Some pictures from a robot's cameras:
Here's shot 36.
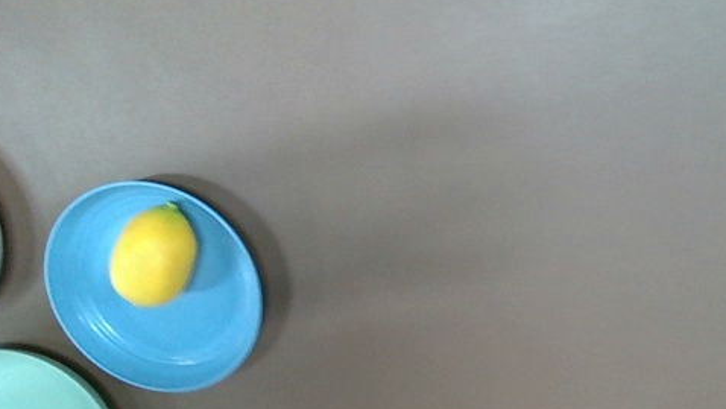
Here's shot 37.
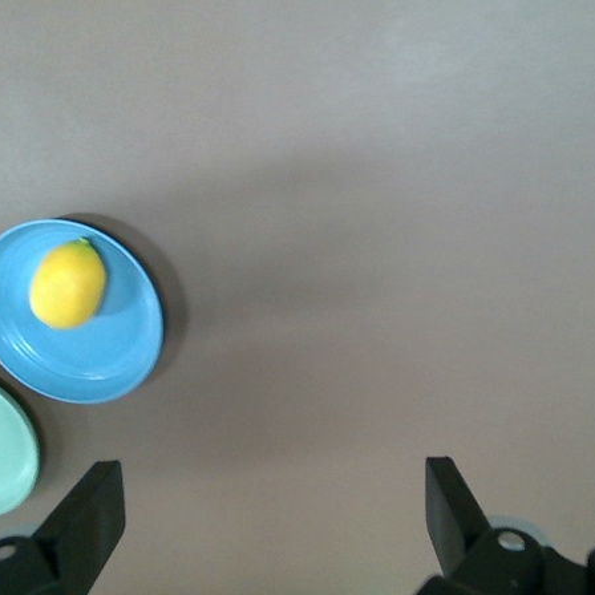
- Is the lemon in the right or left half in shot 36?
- Left.
